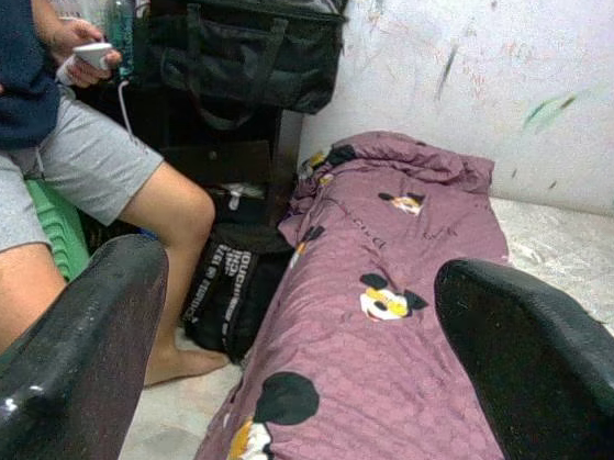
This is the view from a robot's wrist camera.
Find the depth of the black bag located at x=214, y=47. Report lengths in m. About 1.009 meters.
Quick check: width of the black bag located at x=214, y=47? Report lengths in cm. Around 27.8 centimeters, I'd say.
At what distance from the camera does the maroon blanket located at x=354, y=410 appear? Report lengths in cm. Its depth is about 58.2 centimeters.
